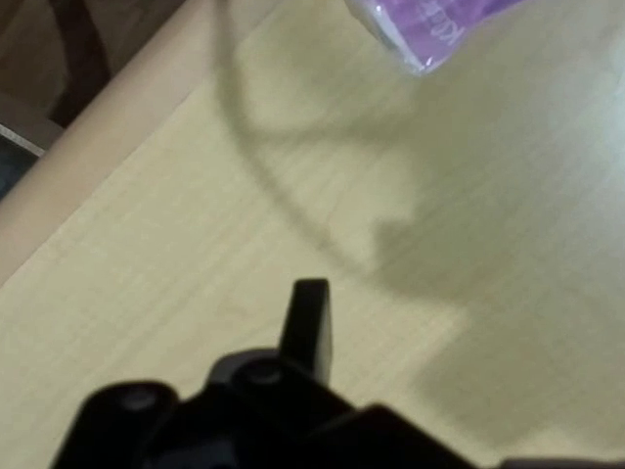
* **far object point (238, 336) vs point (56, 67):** point (56, 67)
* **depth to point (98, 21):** 111.7 cm
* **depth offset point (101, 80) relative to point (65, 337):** 75.1 cm
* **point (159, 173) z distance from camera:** 35.9 cm
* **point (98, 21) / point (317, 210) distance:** 86.8 cm
